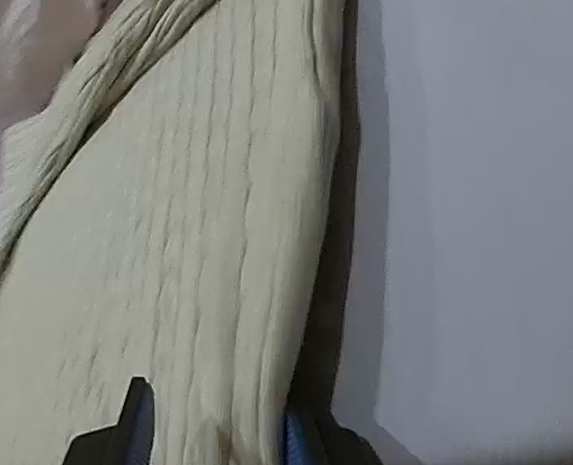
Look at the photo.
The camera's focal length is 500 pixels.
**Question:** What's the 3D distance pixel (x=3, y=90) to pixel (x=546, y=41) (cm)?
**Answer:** 57.7 cm.

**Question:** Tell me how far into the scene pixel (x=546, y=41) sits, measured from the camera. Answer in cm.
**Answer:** 10.7 cm.

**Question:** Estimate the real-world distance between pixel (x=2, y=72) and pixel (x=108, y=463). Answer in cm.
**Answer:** 55.2 cm.

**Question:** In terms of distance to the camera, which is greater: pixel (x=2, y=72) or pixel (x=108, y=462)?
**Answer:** Pixel (x=2, y=72).

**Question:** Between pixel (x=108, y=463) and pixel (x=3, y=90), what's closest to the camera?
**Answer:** Pixel (x=108, y=463).

